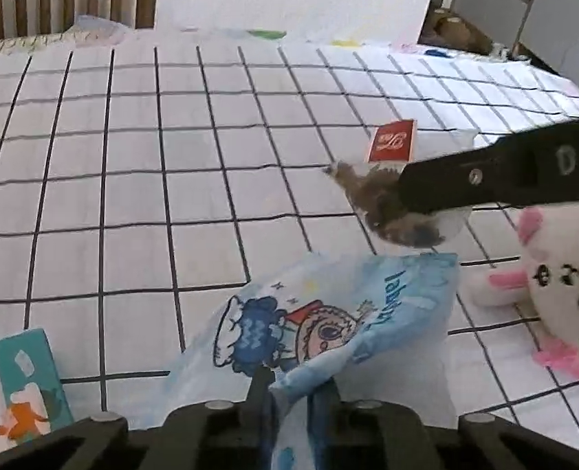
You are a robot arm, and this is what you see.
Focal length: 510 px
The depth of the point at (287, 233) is 294mm.
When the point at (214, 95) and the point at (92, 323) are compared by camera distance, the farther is the point at (214, 95).
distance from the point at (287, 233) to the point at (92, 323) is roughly 120mm
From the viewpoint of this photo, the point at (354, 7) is 1204mm away.
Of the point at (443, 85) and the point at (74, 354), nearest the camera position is the point at (74, 354).
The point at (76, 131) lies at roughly 331mm from the camera.
